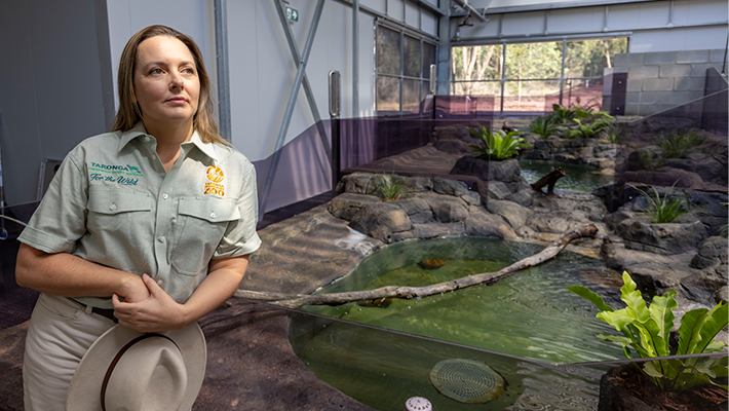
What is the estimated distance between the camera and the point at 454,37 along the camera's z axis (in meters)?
14.4

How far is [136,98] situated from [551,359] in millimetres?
2856

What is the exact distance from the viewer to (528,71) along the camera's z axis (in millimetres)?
14062

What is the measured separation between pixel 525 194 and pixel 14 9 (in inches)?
269

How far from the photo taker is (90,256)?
3.40 feet

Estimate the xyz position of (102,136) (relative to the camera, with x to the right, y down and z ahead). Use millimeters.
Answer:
(-605, -160, 1078)

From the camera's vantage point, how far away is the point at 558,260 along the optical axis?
5152 millimetres

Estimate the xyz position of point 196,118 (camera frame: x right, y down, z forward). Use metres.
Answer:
(-0.42, -0.22, 1.18)

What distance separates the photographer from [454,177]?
253 inches

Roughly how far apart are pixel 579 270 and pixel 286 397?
161 inches

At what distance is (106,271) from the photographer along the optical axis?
1.00 meters

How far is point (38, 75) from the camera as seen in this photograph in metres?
4.08

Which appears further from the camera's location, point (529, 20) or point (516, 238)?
point (529, 20)

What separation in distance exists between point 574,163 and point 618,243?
20.1 feet

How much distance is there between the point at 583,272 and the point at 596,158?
6918 mm

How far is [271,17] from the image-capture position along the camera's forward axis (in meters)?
5.72

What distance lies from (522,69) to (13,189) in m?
13.2

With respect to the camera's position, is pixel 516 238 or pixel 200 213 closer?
pixel 200 213

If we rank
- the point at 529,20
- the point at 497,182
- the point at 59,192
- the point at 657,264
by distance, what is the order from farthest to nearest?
1. the point at 529,20
2. the point at 497,182
3. the point at 657,264
4. the point at 59,192

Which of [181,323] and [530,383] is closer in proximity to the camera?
[181,323]

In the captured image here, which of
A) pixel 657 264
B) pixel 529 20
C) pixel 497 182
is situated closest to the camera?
pixel 657 264

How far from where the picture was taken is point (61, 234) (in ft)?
3.28

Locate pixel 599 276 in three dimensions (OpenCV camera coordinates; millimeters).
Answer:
(2337, 711, 4656)
